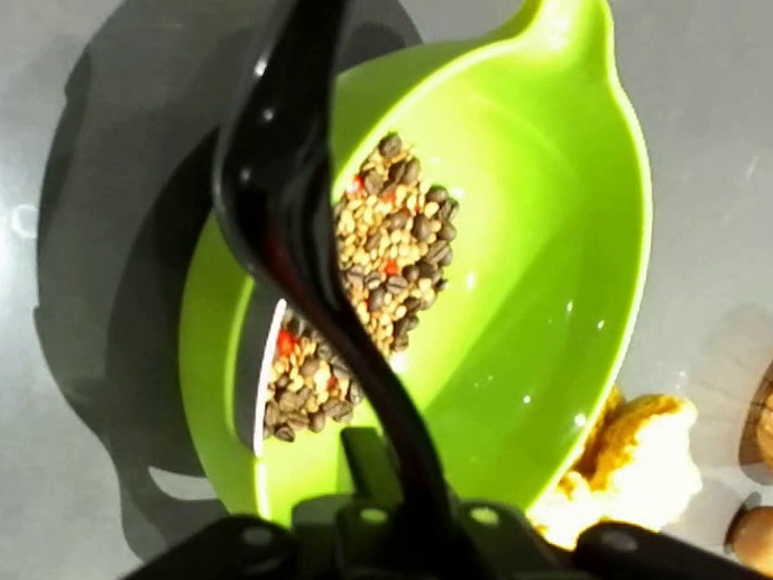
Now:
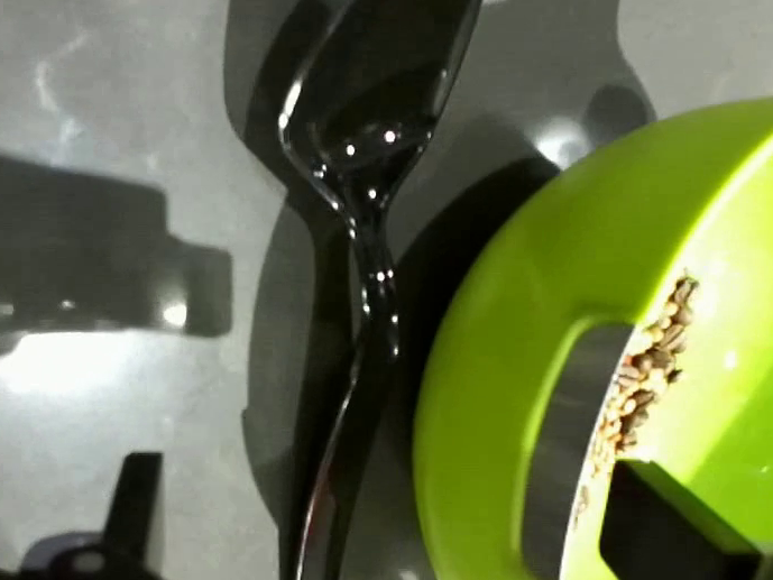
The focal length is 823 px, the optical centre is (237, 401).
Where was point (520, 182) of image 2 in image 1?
hidden
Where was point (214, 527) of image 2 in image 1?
[4, 380]
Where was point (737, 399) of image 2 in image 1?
[482, 310]
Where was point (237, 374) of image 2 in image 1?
[26, 237]
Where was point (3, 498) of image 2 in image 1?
out of view
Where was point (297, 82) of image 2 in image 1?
out of view
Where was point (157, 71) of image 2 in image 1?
out of view
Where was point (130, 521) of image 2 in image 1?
on the gripper
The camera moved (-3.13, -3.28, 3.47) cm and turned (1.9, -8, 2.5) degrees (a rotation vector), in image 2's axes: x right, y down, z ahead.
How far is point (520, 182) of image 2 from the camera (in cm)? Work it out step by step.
Match in image 1: hidden, so can't triangulate
Estimated depth ≈ 26.3 cm
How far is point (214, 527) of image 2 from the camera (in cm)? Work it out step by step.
Match in image 1: (4, 380)
Lens distortion: small
Corrected for the turn = (4, 380) rotated by (-1.9, 8, -2.5) degrees = (124, 415)
Shift in y = 415 − 527 = -112 px
Pixels from centre = 415 − 401 = 14 px
Depth = (focal length × move down − pixels from centre × move ahead) / shift = (823 × (-3.28) − 14 × 3.47) / (-112) = (-2699.44 − 48.58) / (-112) = -2748.02 / (-112) = 24.5 cm
